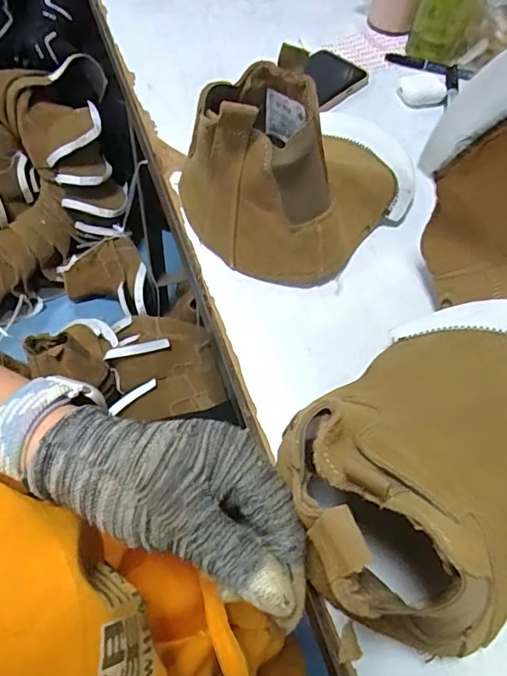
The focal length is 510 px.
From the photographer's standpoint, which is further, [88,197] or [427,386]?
[88,197]

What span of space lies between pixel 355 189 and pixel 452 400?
9.50 inches

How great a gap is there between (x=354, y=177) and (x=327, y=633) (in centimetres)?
37.2

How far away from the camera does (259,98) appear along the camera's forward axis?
0.384m

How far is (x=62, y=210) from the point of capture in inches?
52.61

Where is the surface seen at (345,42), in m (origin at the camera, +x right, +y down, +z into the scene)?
(0.124, -0.396, 0.677)

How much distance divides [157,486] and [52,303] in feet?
4.162

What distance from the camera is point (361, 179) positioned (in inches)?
18.72

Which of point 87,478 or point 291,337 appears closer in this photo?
point 87,478

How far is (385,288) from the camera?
44.3 cm

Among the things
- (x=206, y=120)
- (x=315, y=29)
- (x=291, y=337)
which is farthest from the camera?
(x=315, y=29)

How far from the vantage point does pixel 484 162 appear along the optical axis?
33.0 cm

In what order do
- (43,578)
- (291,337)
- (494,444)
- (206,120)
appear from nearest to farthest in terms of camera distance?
(43,578)
(494,444)
(206,120)
(291,337)

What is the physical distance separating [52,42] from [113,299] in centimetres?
69.0

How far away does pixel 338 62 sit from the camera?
63.7 centimetres

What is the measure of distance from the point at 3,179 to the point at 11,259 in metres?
0.275

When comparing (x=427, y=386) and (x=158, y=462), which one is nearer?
(x=158, y=462)

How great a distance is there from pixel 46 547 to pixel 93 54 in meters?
1.430

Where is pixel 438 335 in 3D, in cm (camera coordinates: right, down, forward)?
(13.2, -0.2, 36.1)

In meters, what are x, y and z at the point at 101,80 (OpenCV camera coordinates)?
(-0.394, -0.668, 1.311)

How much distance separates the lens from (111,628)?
0.245m

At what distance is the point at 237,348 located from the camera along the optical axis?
0.402m

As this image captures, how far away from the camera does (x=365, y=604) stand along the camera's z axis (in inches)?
7.74
